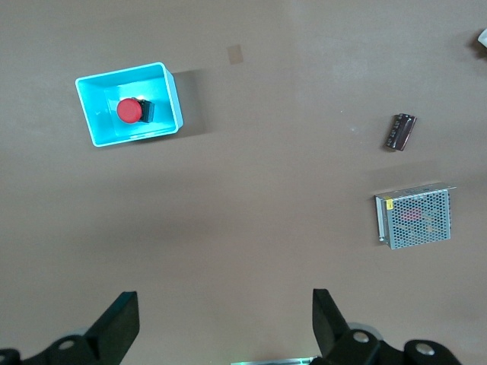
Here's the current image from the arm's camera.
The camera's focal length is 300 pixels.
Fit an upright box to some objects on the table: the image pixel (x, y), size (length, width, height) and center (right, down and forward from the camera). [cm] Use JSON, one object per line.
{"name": "metal power supply", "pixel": [406, 217], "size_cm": [12.6, 10.5, 3.5], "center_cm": [31.6, 6.1, 54.5]}

